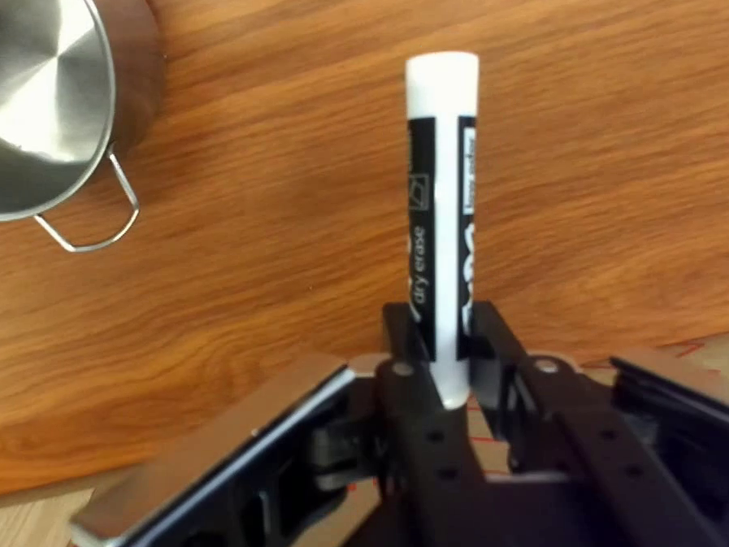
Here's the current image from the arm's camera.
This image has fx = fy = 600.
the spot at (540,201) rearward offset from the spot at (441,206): 115 millimeters
